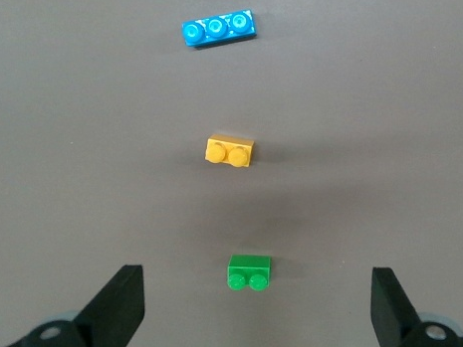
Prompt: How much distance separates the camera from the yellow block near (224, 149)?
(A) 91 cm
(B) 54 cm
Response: (B) 54 cm

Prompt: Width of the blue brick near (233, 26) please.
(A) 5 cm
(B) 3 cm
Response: (B) 3 cm

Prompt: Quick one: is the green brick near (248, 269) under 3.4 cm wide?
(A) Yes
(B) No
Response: (B) No

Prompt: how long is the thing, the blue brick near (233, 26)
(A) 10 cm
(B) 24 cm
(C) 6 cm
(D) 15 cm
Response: (A) 10 cm

